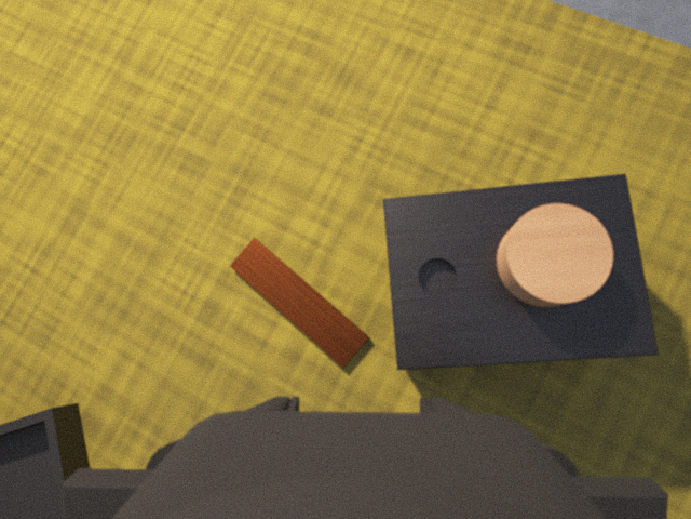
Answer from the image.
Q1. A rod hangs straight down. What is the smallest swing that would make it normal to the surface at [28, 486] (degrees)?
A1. 0

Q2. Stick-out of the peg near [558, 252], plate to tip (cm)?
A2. 1.5

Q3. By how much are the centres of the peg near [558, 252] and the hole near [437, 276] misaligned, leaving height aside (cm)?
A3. 3.2

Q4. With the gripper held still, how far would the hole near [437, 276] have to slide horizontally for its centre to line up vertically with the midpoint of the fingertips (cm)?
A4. 4.6

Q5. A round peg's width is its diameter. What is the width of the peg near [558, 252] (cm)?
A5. 2.7

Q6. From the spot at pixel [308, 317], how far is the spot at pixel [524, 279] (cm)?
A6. 9.5

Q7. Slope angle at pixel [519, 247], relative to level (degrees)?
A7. 0

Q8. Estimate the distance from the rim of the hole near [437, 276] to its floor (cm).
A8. 0.4

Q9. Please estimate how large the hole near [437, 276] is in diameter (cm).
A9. 1.2

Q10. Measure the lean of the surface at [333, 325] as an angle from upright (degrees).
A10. 90

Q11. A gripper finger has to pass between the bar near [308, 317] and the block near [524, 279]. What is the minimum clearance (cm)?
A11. 1.2

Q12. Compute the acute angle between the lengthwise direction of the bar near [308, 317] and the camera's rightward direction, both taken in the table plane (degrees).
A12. 41

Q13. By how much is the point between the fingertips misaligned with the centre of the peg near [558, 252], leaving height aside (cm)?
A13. 7.0

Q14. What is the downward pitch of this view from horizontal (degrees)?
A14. 77

